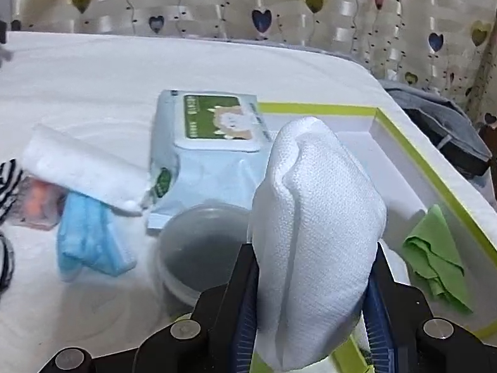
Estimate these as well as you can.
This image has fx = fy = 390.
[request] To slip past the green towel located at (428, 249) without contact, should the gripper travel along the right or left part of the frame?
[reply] left
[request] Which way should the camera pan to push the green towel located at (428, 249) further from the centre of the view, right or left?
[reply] left
